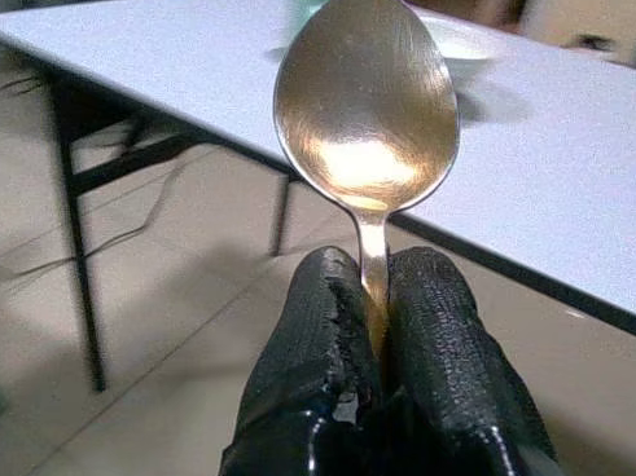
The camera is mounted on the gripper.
Of the point at (x=36, y=392) and the point at (x=293, y=45), nearest the camera position is the point at (x=293, y=45).
From the camera, the point at (x=557, y=237) is more distant than the point at (x=415, y=355) by 11.4 in.
The metal spoon @ (x=367, y=108) has a depth from the camera of 4.8 in.
Looking through the camera, the point at (x=295, y=48) is about 4.9 in away.
The point at (x=47, y=61) appears at a camera distance of 20.2 in.
